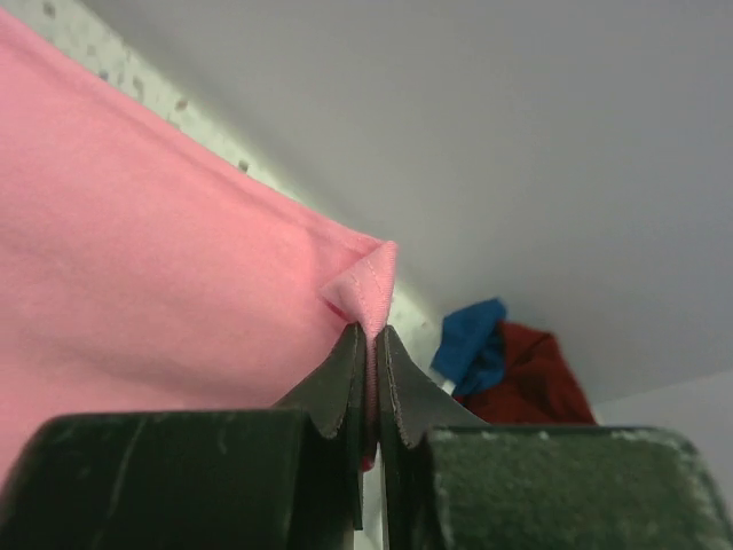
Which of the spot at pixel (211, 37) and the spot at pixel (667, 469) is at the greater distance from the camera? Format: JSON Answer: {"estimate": "spot at pixel (211, 37)"}
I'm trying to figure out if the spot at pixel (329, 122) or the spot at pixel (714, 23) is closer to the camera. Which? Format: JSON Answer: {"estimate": "spot at pixel (714, 23)"}
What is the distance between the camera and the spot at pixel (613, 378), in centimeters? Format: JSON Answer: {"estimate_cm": 65.0}
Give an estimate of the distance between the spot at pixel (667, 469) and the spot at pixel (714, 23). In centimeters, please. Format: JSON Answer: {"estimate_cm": 49.4}
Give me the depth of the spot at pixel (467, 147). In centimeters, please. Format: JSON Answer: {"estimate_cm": 54.1}
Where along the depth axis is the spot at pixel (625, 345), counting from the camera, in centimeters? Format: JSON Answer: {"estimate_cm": 60.7}
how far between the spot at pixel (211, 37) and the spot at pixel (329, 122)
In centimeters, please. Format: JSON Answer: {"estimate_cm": 20.5}
